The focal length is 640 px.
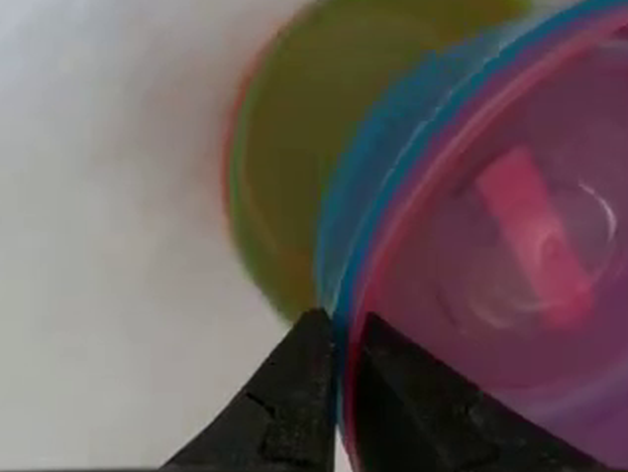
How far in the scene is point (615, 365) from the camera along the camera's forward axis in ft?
0.48

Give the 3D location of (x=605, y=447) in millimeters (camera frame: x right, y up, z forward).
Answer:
(64, -47, 145)

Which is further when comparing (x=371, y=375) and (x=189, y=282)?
(x=189, y=282)

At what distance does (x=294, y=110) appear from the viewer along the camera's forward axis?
0.22m

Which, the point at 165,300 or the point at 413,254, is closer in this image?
the point at 413,254

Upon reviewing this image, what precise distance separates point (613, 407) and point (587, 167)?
0.06 meters

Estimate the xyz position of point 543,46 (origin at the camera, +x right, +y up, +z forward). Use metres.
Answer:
(0.035, 0.029, 0.098)

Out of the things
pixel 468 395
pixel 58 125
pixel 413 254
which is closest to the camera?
pixel 468 395

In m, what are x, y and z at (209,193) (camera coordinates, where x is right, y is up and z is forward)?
(-0.039, 0.016, 0.237)

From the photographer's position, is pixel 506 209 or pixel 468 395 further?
pixel 506 209

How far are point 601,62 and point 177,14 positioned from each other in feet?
0.47

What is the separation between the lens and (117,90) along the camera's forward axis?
215 millimetres

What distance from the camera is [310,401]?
7.2 centimetres

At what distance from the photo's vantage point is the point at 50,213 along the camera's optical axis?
0.715 feet

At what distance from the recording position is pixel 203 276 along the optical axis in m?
0.24

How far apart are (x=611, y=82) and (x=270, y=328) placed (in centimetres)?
16.9

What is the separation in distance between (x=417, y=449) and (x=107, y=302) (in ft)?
0.62

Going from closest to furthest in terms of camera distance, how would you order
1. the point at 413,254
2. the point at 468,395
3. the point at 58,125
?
the point at 468,395, the point at 413,254, the point at 58,125

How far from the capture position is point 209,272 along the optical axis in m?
0.25

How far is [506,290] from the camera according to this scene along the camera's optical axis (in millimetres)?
138

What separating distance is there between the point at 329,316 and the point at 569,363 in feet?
0.23

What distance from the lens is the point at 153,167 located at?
0.743 feet

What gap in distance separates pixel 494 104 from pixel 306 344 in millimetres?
46
